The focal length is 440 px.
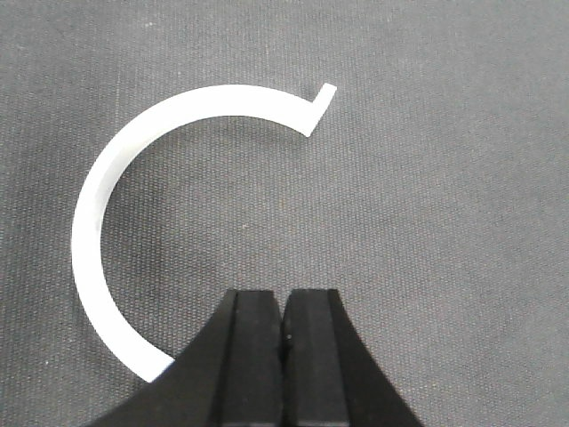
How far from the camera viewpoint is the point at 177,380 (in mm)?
71

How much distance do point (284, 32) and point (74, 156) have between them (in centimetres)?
14.7

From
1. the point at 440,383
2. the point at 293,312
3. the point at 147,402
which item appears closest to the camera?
the point at 147,402

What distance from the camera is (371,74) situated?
28.2 centimetres

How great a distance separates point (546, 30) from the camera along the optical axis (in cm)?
31.0

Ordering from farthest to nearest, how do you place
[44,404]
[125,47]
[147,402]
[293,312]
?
1. [125,47]
2. [44,404]
3. [293,312]
4. [147,402]

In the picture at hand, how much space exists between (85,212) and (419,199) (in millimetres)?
188

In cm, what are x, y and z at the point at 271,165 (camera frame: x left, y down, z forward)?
(0.1, -1.6, 25.9)

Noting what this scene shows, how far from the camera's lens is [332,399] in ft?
0.229

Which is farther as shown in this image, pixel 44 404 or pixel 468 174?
pixel 468 174

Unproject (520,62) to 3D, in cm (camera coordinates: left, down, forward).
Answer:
(-16.7, -8.8, 30.1)

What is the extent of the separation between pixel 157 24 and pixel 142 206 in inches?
4.41

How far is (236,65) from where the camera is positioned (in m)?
0.270

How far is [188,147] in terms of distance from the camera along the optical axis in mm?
258

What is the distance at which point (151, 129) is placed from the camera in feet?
0.806

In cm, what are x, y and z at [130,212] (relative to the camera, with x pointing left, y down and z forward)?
(8.0, 1.1, 24.7)

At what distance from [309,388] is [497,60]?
0.294 metres

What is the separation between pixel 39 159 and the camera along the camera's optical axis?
0.247 metres

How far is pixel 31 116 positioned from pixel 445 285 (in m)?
0.255

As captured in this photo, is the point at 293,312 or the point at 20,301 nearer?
the point at 293,312

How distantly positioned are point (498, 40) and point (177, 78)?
217mm

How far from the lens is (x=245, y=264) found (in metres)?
0.246
